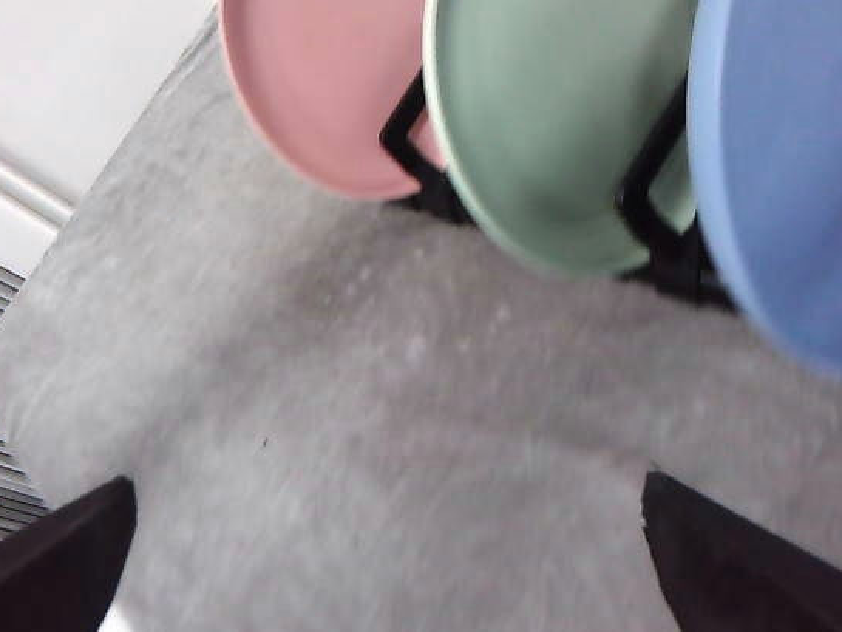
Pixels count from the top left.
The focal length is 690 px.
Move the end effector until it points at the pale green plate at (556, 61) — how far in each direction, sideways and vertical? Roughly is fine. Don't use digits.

Right seventy-five millimetres, then up seventy-one millimetres.

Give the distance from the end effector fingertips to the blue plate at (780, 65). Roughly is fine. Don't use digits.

Two hundred twelve millimetres.

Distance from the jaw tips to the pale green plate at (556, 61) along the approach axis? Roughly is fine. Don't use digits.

Two hundred thirty-five millimetres.

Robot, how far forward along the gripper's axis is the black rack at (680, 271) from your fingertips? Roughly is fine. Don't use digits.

Two hundred twenty-three millimetres.

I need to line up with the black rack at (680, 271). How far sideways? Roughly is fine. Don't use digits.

Right one hundred forty-one millimetres.

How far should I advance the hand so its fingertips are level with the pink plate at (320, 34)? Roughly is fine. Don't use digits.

Three hundred sixty-three millimetres.

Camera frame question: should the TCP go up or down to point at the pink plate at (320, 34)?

Up.

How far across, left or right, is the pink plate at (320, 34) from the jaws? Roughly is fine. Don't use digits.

Left forty-two millimetres.

